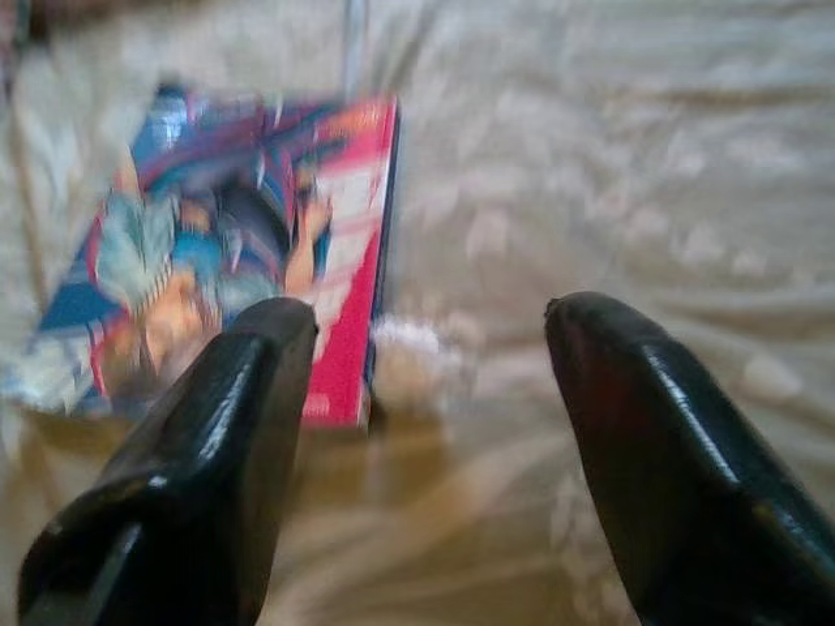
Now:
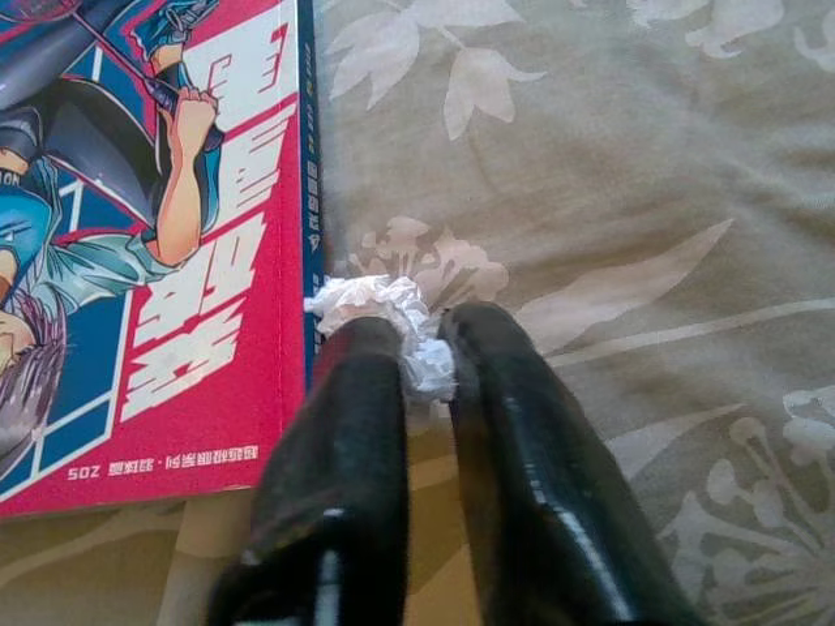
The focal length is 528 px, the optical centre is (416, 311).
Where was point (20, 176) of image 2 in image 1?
[205, 231]
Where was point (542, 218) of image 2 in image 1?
[512, 311]
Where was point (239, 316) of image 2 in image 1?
[329, 333]
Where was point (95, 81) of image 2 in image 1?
[260, 185]
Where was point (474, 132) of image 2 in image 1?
[481, 257]
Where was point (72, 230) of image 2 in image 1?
[233, 267]
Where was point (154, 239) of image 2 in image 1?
[282, 281]
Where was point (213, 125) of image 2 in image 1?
[327, 225]
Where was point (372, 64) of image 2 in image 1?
[428, 207]
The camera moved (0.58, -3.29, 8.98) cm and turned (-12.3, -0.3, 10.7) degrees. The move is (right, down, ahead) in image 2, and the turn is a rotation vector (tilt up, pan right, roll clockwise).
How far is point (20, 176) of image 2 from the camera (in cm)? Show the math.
Match in image 1: (205, 231)
Lens distortion: small
With the camera's turn undone = (205, 231) rotated by (12.3, 0.3, -10.7) degrees = (175, 154)
Parallax in x = 175 - 20 = 155 px
Pixels from centre = 175 - 416 = -241 px
Depth = (focal length * move right - pixels from centre * move ahead) / parallax = (528 * 0.58 - (-241) * 8.98) / 155 = (306.24 - (-2164.18)) / 155 = 2470.42 / 155 = 15.9 cm
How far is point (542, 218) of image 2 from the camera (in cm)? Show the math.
Match in image 1: (512, 311)
Lens distortion: small
With the camera's turn undone = (512, 311) rotated by (12.3, 0.3, -10.7) degrees = (505, 178)
Parallax in y = 178 - 218 = -40 px
Pixels from centre = 178 - 311 = -133 px
Depth = (focal length * move down - pixels from centre * move ahead) / parallax = (528 * (-3.29) - (-133) * 8.98) / (-40) = (-1737.12 - (-1194.34)) / (-40) = -542.78 / (-40) = 13.6 cm
